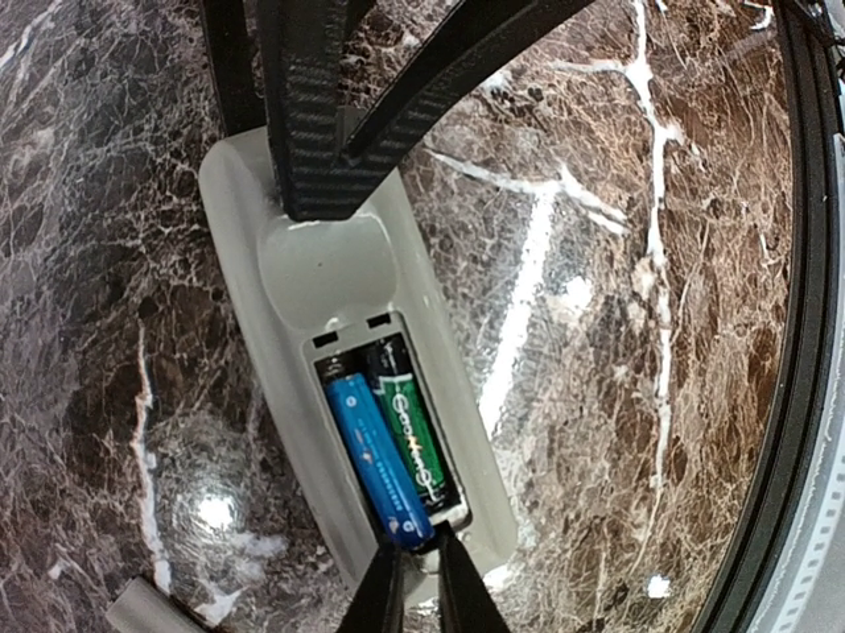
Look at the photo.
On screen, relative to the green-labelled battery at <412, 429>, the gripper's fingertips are lower.
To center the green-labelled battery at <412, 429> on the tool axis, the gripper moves 0.2 cm left and 2.2 cm up.
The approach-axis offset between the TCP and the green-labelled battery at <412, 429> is 2.1 cm.
